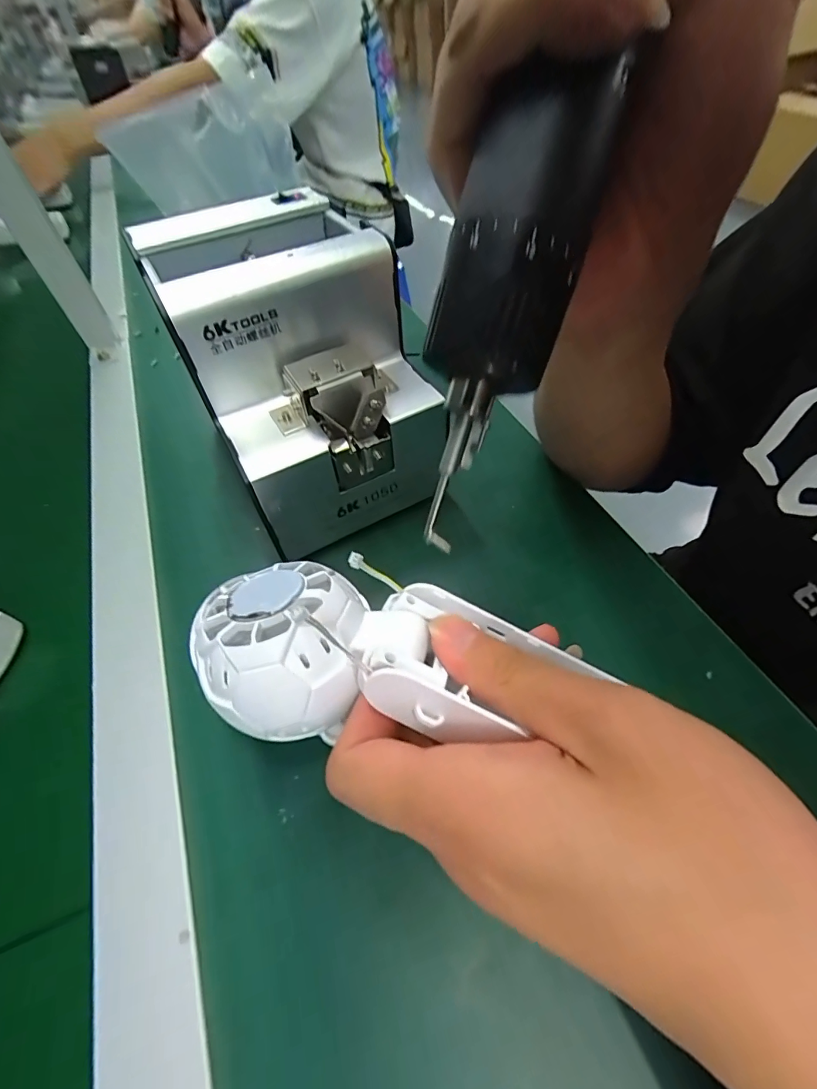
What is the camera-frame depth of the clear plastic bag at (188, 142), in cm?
43.5
